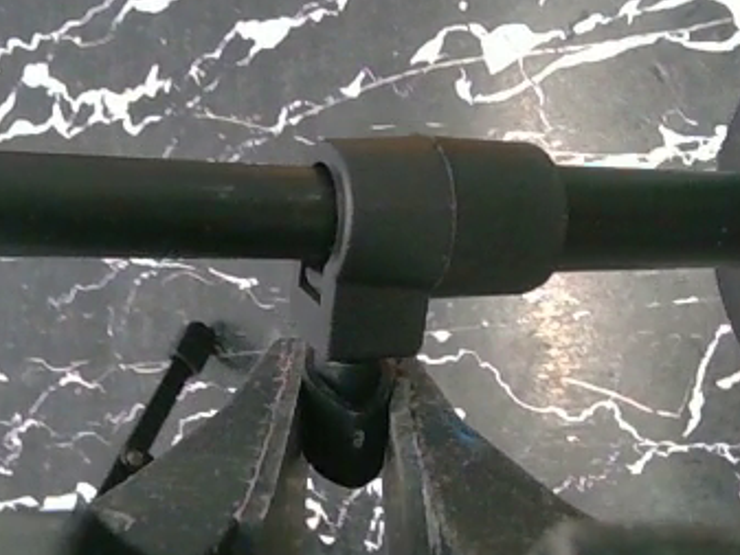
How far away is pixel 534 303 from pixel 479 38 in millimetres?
90

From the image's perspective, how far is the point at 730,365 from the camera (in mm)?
237

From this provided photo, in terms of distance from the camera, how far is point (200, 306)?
0.362 m

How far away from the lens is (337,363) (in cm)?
11.5

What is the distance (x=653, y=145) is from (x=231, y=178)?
0.177 m

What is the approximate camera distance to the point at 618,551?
0.033m

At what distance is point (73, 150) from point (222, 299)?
0.128 metres

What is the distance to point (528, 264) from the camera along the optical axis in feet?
0.386

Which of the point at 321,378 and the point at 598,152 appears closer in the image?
the point at 321,378

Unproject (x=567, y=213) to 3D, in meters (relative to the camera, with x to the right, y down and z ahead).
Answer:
(0.027, -0.009, 0.118)

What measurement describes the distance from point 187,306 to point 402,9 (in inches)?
6.07

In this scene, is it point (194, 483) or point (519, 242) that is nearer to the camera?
point (194, 483)

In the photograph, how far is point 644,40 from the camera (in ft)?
0.827

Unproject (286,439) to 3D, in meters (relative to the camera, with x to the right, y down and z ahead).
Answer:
(-0.010, 0.018, 0.098)

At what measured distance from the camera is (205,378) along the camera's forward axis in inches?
14.20

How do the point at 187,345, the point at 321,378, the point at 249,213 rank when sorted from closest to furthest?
the point at 249,213
the point at 321,378
the point at 187,345

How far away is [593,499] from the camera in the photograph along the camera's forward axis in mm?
260

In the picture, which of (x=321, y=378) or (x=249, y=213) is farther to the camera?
(x=321, y=378)

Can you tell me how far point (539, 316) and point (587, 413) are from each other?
0.033 metres

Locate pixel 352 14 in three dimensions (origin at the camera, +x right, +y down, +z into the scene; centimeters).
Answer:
(-0.7, -9.8, 31.6)

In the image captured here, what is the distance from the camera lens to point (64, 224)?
0.323ft

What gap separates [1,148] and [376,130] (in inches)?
9.86

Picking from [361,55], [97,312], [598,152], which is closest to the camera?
[598,152]
